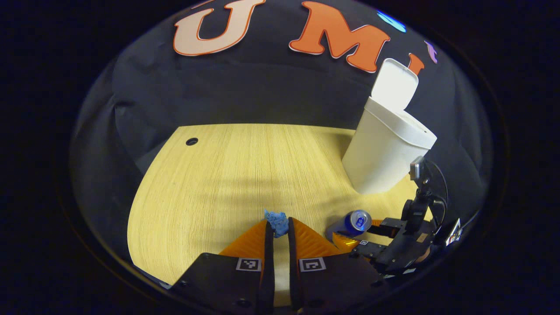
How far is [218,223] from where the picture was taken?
0.778 feet

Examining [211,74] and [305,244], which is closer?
[305,244]

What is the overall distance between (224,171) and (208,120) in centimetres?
27.6

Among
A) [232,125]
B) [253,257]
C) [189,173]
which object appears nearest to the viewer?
[253,257]

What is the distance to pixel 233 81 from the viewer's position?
1.203 feet

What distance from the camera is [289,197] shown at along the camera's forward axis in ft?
0.99

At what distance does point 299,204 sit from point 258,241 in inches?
8.55

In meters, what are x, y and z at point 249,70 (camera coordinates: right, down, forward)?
(-0.093, -0.320, 0.344)

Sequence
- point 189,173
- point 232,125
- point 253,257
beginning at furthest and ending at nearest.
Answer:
point 232,125, point 189,173, point 253,257

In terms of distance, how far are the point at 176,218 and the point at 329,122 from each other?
24.52 inches

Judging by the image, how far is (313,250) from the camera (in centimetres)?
7.7

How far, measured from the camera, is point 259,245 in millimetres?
84

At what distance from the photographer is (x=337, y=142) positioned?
49.0 cm

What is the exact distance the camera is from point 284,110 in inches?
18.70

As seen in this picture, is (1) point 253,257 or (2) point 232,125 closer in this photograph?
(1) point 253,257

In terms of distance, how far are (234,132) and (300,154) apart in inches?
9.50

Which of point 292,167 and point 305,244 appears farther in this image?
point 292,167

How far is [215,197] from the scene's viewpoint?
28.1 centimetres

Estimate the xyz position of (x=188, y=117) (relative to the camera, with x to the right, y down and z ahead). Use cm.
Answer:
(-34.8, -19.4, 43.6)

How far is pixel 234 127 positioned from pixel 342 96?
42.2cm

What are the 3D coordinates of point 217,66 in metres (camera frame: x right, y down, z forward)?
(-0.190, -0.335, 0.309)

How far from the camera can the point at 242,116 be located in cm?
47.4

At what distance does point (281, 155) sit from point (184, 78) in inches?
17.64
